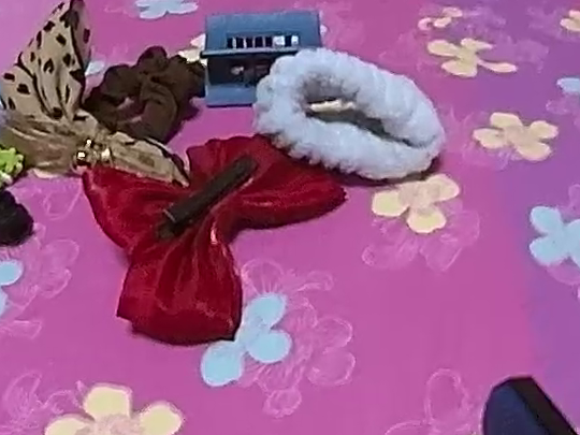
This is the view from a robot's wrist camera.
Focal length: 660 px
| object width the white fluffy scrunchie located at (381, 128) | 4.7 cm |
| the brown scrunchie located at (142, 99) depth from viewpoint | 32.5 cm |
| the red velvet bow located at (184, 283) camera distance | 23.8 cm |
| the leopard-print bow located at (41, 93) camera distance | 30.5 cm |
